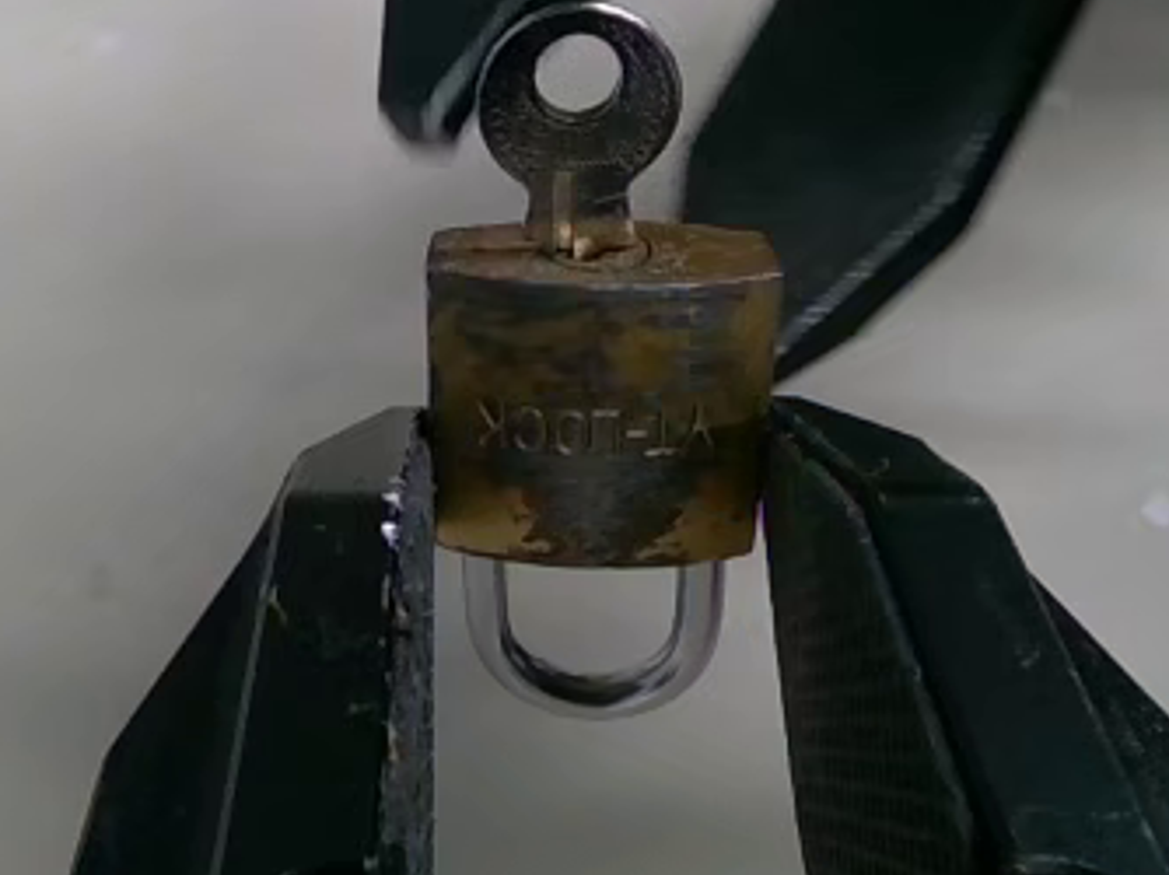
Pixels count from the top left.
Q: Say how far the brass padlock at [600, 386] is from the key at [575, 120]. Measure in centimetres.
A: 1.8
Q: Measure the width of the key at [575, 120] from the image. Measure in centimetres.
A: 1.3
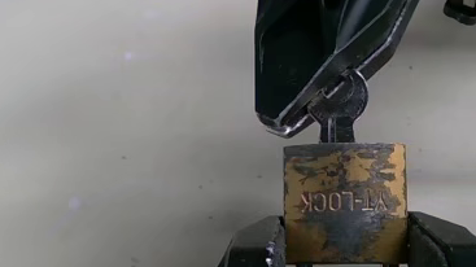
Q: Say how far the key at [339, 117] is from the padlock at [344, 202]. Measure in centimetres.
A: 2.1
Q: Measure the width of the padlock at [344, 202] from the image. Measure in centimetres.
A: 2.3
